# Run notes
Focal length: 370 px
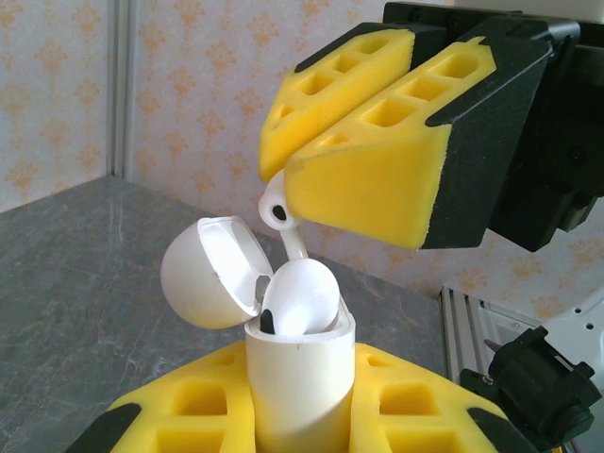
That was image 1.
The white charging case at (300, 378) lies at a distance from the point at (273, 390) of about 0.5 centimetres.
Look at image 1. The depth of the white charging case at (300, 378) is 6.2 centimetres.
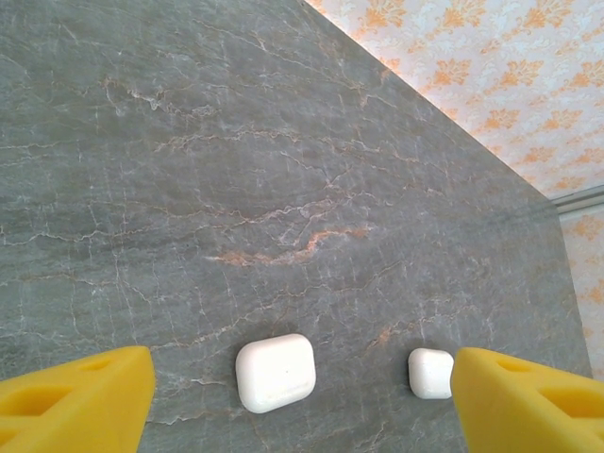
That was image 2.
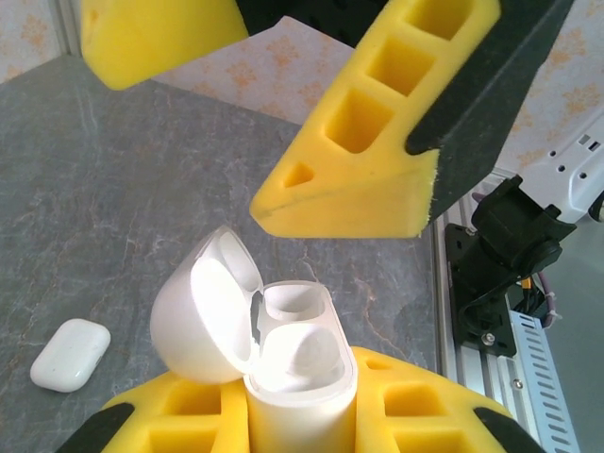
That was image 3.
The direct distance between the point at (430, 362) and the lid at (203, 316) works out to 38.9 centimetres.
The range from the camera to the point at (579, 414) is 39.3 centimetres.
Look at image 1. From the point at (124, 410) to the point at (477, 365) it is 58.7 centimetres.
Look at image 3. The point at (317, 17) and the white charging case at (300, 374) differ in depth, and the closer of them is the white charging case at (300, 374).
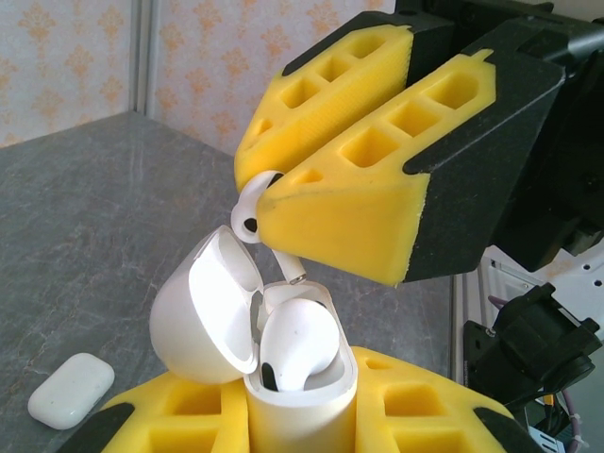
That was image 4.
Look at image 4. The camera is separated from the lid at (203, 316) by 5.8 centimetres.
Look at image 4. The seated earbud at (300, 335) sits 6.6 centimetres from the camera.
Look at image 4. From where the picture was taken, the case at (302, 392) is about 6.2 centimetres away.
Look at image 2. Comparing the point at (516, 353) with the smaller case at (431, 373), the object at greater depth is the point at (516, 353).
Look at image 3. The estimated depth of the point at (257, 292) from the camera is 9.5 centimetres.
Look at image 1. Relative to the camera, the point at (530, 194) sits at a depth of 12.1 centimetres.
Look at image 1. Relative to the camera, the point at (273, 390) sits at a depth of 6.3 centimetres.
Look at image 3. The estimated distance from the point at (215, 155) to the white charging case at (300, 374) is 52.7 centimetres.
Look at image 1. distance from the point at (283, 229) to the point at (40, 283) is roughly 49.7 centimetres
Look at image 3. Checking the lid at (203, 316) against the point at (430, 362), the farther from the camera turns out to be the point at (430, 362).
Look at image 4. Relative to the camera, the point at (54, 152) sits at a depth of 57.9 centimetres.
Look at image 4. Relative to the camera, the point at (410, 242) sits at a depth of 8.5 centimetres.
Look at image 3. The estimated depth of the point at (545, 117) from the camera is 62.3 centimetres.
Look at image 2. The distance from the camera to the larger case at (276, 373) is 24.3 centimetres.
